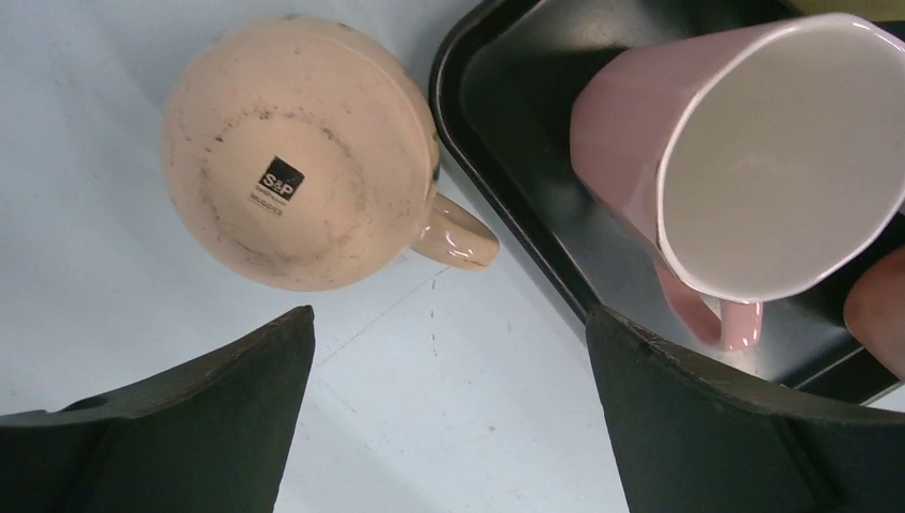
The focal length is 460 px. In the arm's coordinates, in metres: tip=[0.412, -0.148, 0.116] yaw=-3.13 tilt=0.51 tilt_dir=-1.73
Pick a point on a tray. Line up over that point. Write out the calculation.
Tray: at (512, 96)
Going straight down, the gripper lands at: (442, 265)
Error right in the picture ≈ 0.040 m
Error up in the picture ≈ 0.064 m
Picture right, in the arm's axes = (cos(yaw), sin(yaw)) = (cos(-3.13), sin(-3.13)) = (-1.000, -0.012)
Picture up, in the arm's axes = (-sin(yaw), cos(yaw)) = (0.012, -1.000)
Move = error right × picture right + error up × picture up = 0.040 × (-1.000, -0.012) + 0.064 × (0.012, -1.000) = (-0.039, -0.064) m
Target = tip + move = (0.412, -0.148) + (-0.039, -0.064) = (0.373, -0.212) m
Length of the move = √((-0.039)² + (-0.064)²) = 0.075 m
Lined up to begin with (within 0.02 m)? 0.075 ≥ 0.02, so no
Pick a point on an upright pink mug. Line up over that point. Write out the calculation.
Upright pink mug: at (768, 160)
Going straight down, the gripper lands at: (442, 265)
Error right in the picture ≈ 0.123 m
Error up in the picture ≈ 0.043 m
Picture right, in the arm's axes = (cos(yaw), sin(yaw)) = (cos(-3.13), sin(-3.13)) = (-1.000, -0.012)
Picture up, in the arm's axes = (-sin(yaw), cos(yaw)) = (0.012, -1.000)
Move = error right × picture right + error up × picture up = 0.123 × (-1.000, -0.012) + 0.043 × (0.012, -1.000) = (-0.122, -0.044) m
Target = tip + move = (0.412, -0.148) + (-0.122, -0.044) = (0.290, -0.192) m
Length of the move = √((-0.122)² + (-0.044)²) = 0.130 m
Lined up to begin with (within 0.02 m)? 0.130 ≥ 0.02, so no
